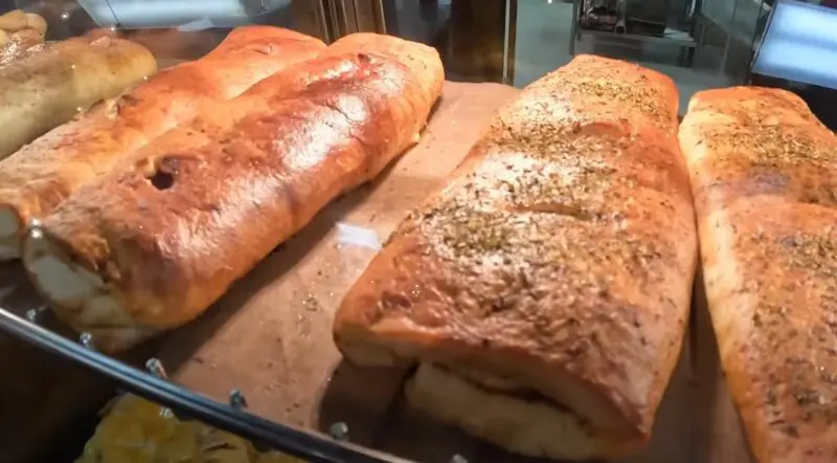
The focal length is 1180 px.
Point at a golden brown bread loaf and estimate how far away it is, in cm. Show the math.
Position in the image: (228, 189)
Edge pixels: (52, 305), (435, 53)
Apparent size = sqrt((435 - 52)**2 + (305 - 53)**2) = 458 px
Real size ~ 25.0 cm
Distance from the camera = focal length * real size / apparent size = 1180 * 25.0 / 458 = 64.4 cm
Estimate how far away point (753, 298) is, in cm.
57.4
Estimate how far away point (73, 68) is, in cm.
78.1
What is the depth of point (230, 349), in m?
0.605
